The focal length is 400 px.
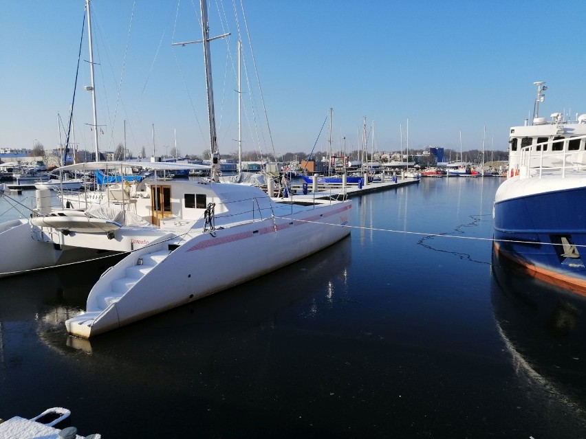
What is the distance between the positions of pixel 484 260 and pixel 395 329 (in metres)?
7.09

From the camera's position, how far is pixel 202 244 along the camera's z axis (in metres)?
8.96

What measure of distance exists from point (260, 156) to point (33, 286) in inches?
679

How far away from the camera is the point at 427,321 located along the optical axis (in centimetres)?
810

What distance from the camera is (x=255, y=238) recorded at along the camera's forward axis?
35.2ft

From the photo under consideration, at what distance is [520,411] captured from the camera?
5.21m

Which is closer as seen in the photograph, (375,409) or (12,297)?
(375,409)

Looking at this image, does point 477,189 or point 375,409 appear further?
point 477,189

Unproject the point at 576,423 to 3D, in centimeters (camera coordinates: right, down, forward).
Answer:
(355, 256, 497)

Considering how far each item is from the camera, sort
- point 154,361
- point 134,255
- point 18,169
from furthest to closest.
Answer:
1. point 18,169
2. point 134,255
3. point 154,361

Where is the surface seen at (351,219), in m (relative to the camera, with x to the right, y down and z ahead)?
(3.48, 0.00, 23.77)

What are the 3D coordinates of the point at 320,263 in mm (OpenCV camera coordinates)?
(937, 1481, 13367)

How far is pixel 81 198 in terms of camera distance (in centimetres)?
1633

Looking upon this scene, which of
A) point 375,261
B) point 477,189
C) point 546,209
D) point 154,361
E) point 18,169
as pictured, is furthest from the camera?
point 18,169

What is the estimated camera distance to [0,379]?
5973 mm

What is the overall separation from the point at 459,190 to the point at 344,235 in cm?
3307

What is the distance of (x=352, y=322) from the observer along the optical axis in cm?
812

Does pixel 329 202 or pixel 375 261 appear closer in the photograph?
pixel 375 261

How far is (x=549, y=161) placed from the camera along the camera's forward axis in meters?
15.1

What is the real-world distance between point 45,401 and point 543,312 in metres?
9.44

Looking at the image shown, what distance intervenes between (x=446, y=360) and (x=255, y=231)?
5872mm

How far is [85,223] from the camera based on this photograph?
9039 millimetres

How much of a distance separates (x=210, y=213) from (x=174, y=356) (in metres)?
3.81
